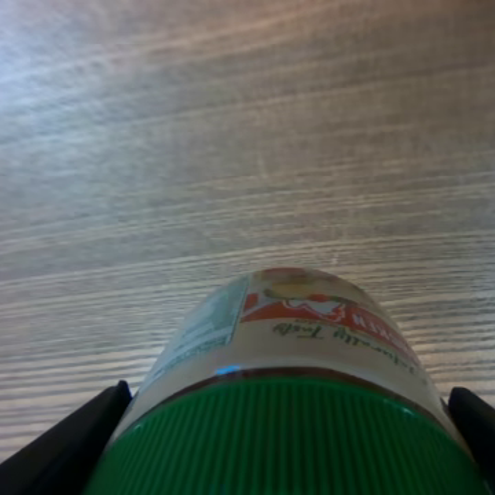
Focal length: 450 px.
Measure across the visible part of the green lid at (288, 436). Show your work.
Real span ≈ 5.1 cm
Edge pixels: (120, 436), (448, 436)
Span in the image = 448 − 120 = 328 px
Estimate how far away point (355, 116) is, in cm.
18.3
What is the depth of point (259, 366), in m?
0.069
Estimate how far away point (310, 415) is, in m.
0.062
